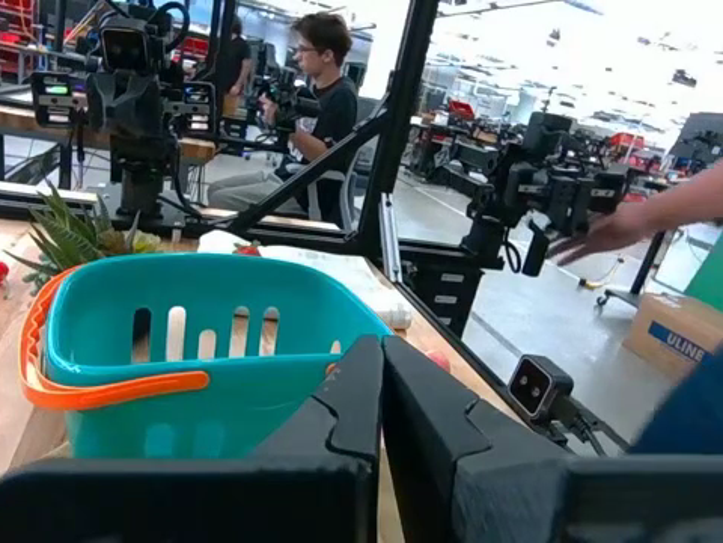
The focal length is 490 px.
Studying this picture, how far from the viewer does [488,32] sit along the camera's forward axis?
4.578 meters

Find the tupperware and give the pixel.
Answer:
(192, 355)

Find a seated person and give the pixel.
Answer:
[317, 76]

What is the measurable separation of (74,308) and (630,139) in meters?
5.166

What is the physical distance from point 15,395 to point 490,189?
762mm

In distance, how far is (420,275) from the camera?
0.902m

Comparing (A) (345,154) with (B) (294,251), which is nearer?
(B) (294,251)

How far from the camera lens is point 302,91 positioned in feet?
6.075

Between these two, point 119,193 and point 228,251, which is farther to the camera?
point 119,193

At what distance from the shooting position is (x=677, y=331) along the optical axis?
2786 millimetres

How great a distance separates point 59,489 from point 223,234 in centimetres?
66.2

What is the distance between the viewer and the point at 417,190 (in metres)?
4.619

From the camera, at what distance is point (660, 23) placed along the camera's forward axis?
4358 mm

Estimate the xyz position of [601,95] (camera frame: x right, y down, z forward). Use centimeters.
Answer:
(221.4, -162.0, 456.9)

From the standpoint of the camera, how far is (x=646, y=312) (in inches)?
116.52

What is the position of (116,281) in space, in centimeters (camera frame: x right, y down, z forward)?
(-18.3, 0.7, 35.6)

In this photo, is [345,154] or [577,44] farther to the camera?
[577,44]

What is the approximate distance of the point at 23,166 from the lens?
1863mm

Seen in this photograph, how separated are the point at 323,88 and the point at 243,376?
1.800 meters
